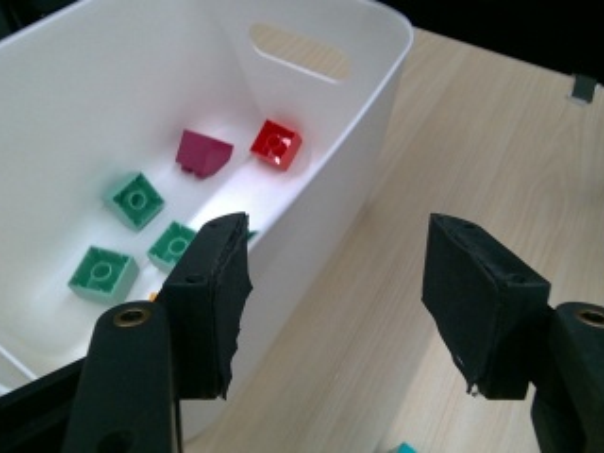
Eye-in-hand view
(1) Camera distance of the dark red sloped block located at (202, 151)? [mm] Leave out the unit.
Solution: 335
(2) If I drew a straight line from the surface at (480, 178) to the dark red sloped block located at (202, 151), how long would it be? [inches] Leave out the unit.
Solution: 9.5
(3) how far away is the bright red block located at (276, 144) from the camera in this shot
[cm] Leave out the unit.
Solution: 34.7
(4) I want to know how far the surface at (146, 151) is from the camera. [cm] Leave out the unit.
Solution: 32.9
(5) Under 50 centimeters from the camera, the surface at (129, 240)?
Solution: yes
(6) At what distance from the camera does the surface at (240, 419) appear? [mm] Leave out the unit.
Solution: 247
